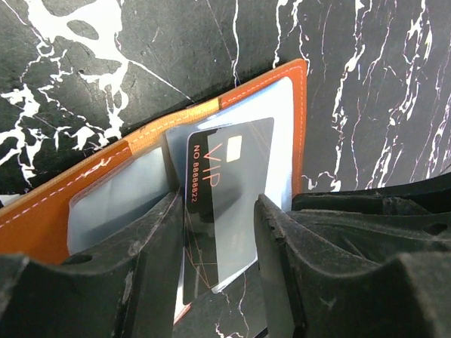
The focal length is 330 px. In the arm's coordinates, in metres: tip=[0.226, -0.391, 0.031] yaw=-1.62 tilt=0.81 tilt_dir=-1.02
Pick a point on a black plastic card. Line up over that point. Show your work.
Black plastic card: at (227, 149)
Going straight down, the gripper lands at: (217, 198)
Gap right in the image ≈ 0.006 m
Gap up in the image ≈ 0.022 m
Image right, in the arm's axes = (cos(yaw), sin(yaw)) = (cos(-1.62), sin(-1.62)) = (-0.049, -0.999)
Image up, in the arm's axes = (-sin(yaw), cos(yaw)) = (0.999, -0.049)
Move = gap right · image right + gap up · image up = 0.006 · (-0.049, -0.999) + 0.022 · (0.999, -0.049) = (0.022, -0.007) m
New position = tip + move = (0.226, -0.391) + (0.022, -0.007) = (0.248, -0.398) m
Distance to move = √(0.022² + (-0.007)²) = 0.023 m
Lined up to begin with (within 0.02 m)? 0.023 ≥ 0.02, so no
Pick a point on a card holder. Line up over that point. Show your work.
Card holder: at (25, 228)
Going straight down, the gripper lands at: (217, 198)
Gap right in the image ≈ -0.074 m
Gap up in the image ≈ 0.015 m, after correcting for the viewing angle (in raw pixels, the point is below the landing spot)
Image right, in the arm's axes = (cos(yaw), sin(yaw)) = (cos(-1.62), sin(-1.62)) = (-0.049, -0.999)
Image up, in the arm's axes = (-sin(yaw), cos(yaw)) = (0.999, -0.049)
Move = gap right · image right + gap up · image up = -0.074 · (-0.049, -0.999) + 0.015 · (0.999, -0.049) = (0.019, 0.073) m
New position = tip + move = (0.226, -0.391) + (0.019, 0.073) = (0.245, -0.318) m
Distance to move = √(0.019² + 0.073²) = 0.075 m
Lined up to begin with (within 0.02 m)? 0.075 ≥ 0.02, so no
